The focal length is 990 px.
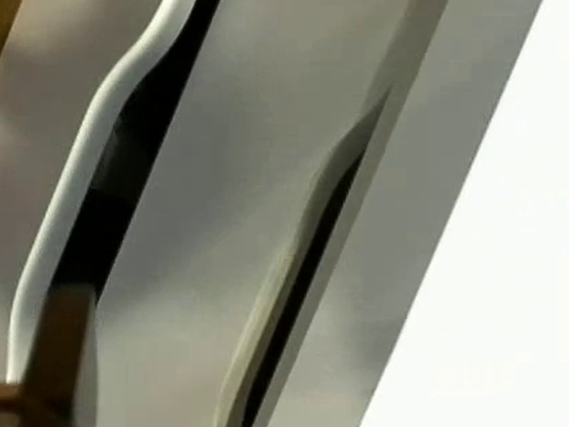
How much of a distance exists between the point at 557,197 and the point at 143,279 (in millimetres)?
161

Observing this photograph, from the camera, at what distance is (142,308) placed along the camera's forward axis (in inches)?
15.61

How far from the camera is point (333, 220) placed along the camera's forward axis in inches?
14.32

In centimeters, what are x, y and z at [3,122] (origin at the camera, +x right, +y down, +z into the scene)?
(-12.9, -4.2, 44.2)

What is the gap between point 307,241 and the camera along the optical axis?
1.170 ft

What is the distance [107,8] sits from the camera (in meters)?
0.414

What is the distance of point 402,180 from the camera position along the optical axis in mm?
320

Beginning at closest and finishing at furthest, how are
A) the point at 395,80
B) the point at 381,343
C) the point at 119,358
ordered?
the point at 381,343
the point at 395,80
the point at 119,358

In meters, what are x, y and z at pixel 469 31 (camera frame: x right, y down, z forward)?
(0.057, -0.057, 0.319)

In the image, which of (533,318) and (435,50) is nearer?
(435,50)

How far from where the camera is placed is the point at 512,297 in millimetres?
342

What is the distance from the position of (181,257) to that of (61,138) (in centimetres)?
7.6

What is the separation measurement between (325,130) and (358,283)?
0.067 meters

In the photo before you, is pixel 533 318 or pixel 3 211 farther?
pixel 3 211

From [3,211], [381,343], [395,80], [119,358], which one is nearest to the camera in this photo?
[381,343]

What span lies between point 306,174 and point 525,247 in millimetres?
79

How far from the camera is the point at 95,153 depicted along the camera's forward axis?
0.414 metres

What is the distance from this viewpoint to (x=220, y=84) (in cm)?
40.4

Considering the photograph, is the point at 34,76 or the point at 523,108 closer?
the point at 523,108

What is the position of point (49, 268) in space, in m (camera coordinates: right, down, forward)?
(-0.100, 0.023, 0.412)

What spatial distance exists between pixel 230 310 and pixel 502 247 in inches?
3.96

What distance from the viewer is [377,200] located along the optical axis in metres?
0.324

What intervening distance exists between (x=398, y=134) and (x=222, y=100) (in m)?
0.098
